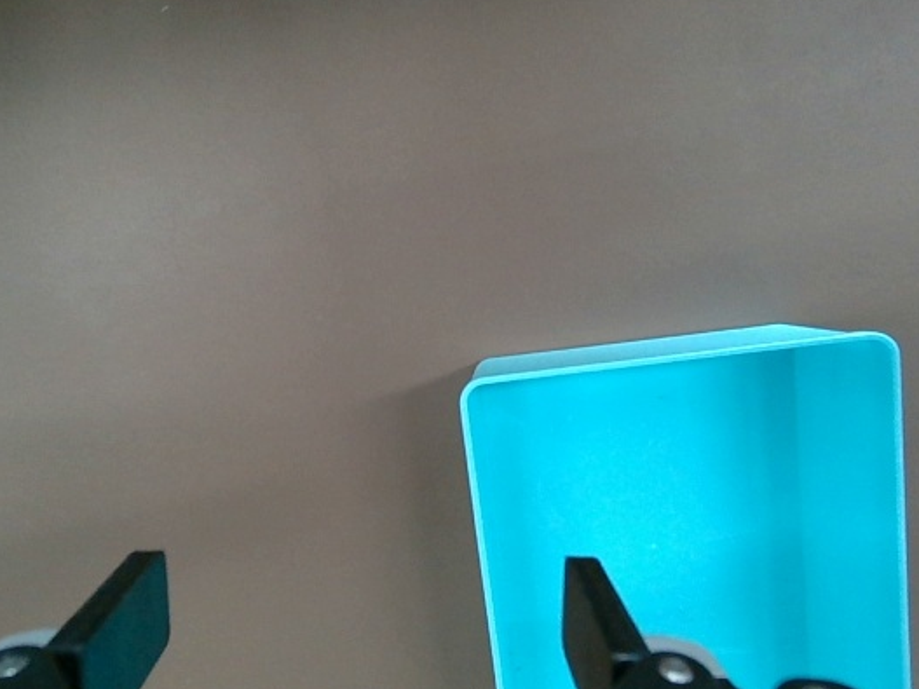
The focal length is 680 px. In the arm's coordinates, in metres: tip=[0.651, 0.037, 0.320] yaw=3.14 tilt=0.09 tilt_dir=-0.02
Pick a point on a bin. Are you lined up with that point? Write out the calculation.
Bin: pixel (689, 515)
Going straight down, the gripper lands at: (435, 357)
Offset right in the picture ~ 0.179 m
Offset up in the picture ~ -0.113 m
Picture right, in the arm's axes = (cos(yaw), sin(yaw)) = (cos(3.14), sin(3.14)) = (-1.000, 0.002)
Picture up, in the arm's axes = (-sin(yaw), cos(yaw)) = (-0.002, -1.000)
Move = offset right * picture right + offset up * picture up = 0.179 * (-1.000, 0.002) + (-0.113) * (-0.002, -1.000) = (-0.179, 0.113) m
Target = tip + move = (0.651, 0.037) + (-0.179, 0.113) = (0.472, 0.150) m
Distance to move = sqrt((-0.179)**2 + 0.113**2) = 0.212 m
Lined up (within 0.02 m)? 0.212 >= 0.02, so no
